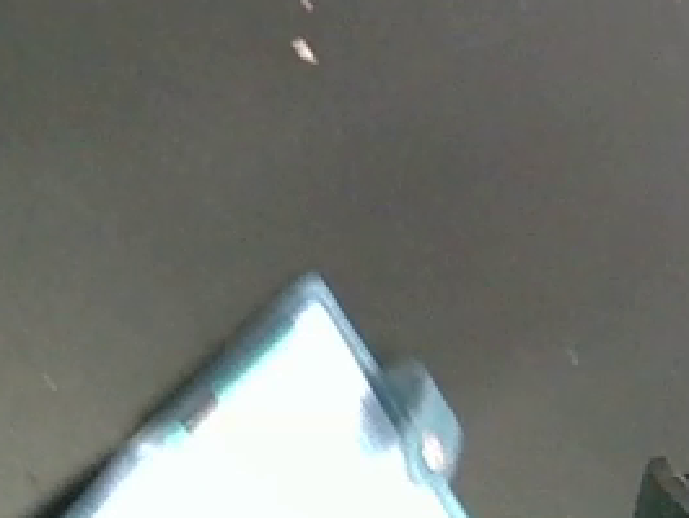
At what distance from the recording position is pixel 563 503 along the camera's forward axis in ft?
1.251

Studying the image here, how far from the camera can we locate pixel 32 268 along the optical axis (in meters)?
0.254

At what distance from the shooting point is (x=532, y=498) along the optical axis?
0.371 m

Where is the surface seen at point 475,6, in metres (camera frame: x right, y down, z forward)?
(0.049, -0.096, 0.387)

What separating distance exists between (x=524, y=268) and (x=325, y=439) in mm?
122

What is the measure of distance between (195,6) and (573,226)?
0.183 meters

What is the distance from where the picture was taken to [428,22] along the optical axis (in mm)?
369

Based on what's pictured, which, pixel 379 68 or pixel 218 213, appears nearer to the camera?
pixel 218 213

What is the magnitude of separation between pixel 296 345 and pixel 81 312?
65 millimetres

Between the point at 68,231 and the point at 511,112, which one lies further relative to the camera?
the point at 511,112

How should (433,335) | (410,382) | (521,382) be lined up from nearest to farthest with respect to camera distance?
(410,382)
(433,335)
(521,382)

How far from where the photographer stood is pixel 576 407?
394mm

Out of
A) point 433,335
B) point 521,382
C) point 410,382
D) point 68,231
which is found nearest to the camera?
point 68,231

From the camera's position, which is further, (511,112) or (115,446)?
(511,112)

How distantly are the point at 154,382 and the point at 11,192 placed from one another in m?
0.064

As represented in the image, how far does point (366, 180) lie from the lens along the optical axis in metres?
0.337

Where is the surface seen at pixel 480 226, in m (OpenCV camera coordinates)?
(0.048, -0.012, 0.372)

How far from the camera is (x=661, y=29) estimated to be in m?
0.475

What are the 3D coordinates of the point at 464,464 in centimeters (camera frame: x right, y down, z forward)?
(3.9, 6.8, 35.1)

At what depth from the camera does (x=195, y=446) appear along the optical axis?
0.270 meters

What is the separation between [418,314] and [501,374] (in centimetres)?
4.4

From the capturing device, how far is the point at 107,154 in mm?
273

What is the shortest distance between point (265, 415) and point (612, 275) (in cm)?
18.9
